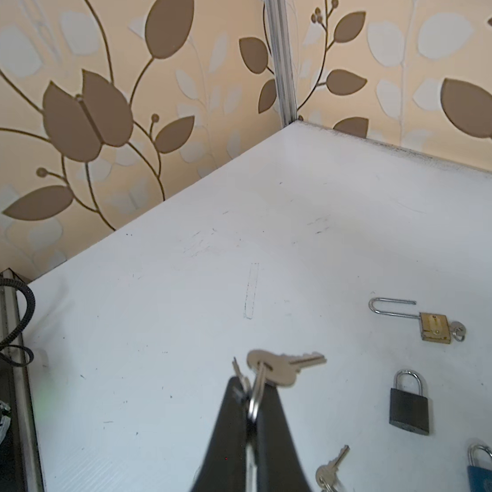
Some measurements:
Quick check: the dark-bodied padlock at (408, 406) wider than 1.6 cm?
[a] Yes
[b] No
a
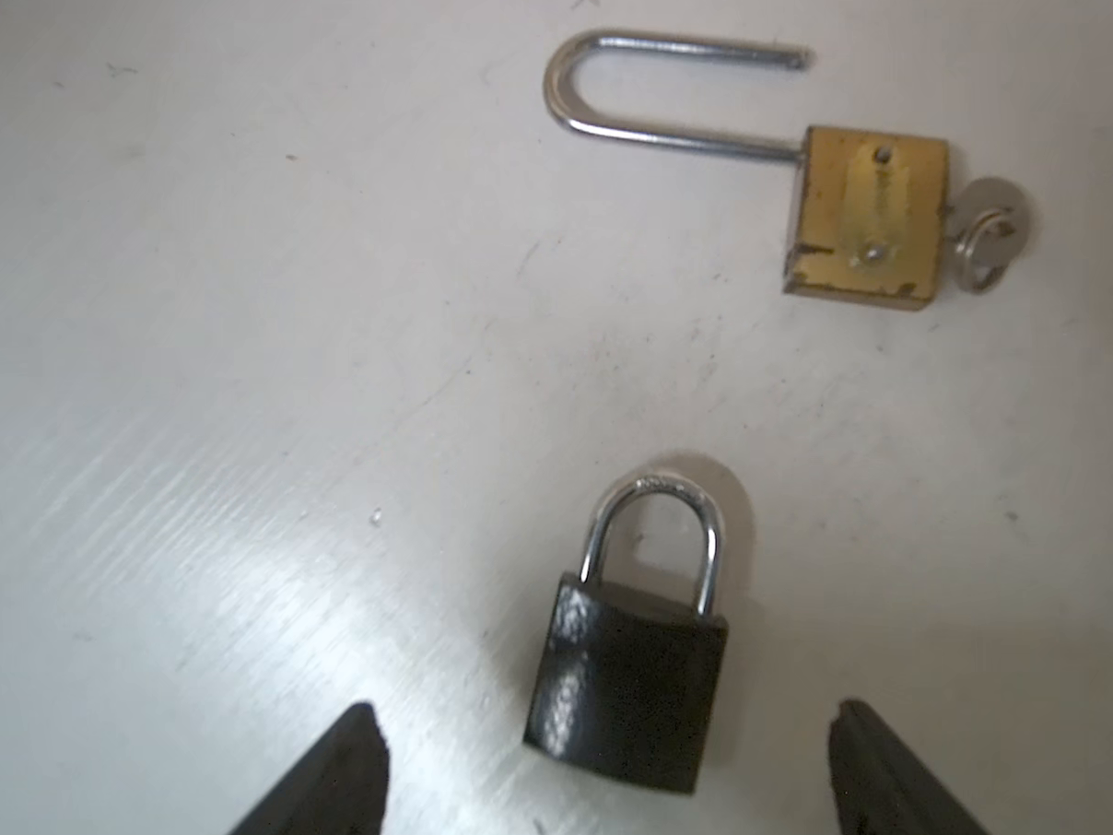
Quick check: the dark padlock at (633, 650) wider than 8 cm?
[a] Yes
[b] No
b
